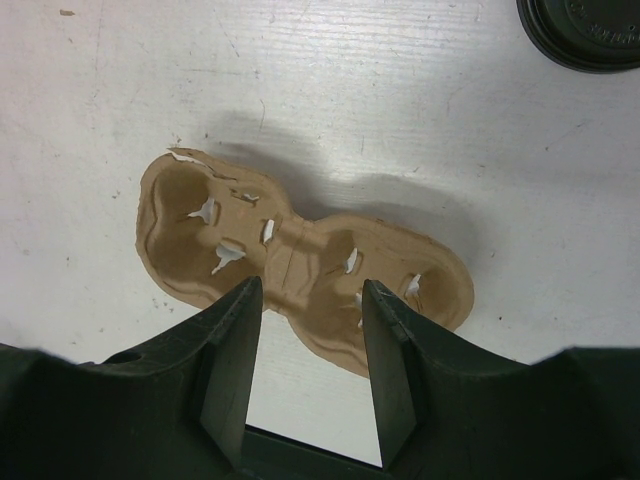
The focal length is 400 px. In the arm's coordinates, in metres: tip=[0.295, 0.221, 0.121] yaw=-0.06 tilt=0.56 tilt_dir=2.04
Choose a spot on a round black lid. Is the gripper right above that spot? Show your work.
Round black lid: at (587, 35)
Spot straight below the gripper: (354, 222)
Offset right in the image ~ 0.099 m
Offset up in the image ~ 0.094 m
Image right, in the arm's axes = (cos(yaw), sin(yaw)) = (cos(-0.06), sin(-0.06)) = (0.998, -0.060)
Image up, in the arm's axes = (-sin(yaw), cos(yaw)) = (0.060, 0.998)
Move = offset right * image right + offset up * image up = 0.099 * (0.998, -0.060) + 0.094 * (0.060, 0.998) = (0.104, 0.088) m
New position = tip + move = (0.295, 0.221) + (0.104, 0.088) = (0.399, 0.309) m
Length of the move = sqrt(0.104**2 + 0.088**2) = 0.136 m
Lined up (within 0.02 m)? 0.136 >= 0.02, so no
